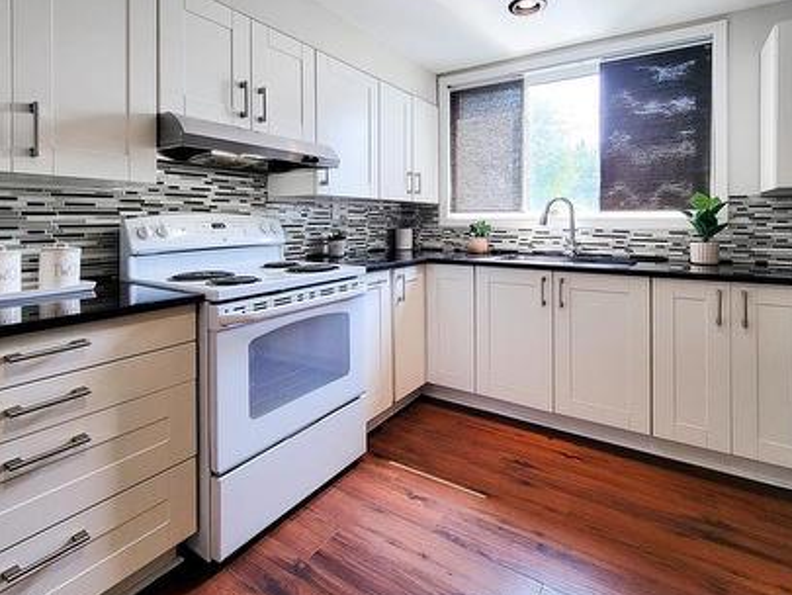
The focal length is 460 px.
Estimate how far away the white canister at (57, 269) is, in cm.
136.3
